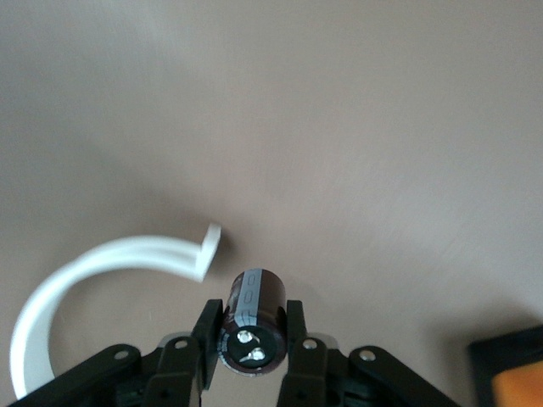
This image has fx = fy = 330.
The capacitor measures 2.6 cm across.
The real-world length of the capacitor comes to approximately 4.9 cm.
The distance from the capacitor at pixel (254,318) to the white curved clip at pixel (93,262) is 11.1 cm.
